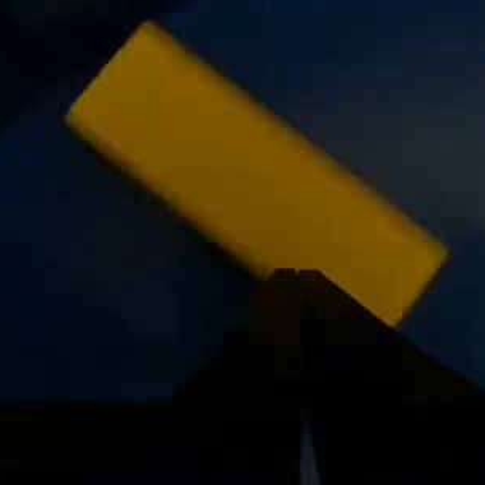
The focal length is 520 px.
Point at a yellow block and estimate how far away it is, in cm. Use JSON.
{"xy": [260, 190], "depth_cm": 11.2}
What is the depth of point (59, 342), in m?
0.128
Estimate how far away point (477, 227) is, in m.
0.138
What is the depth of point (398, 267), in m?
0.111
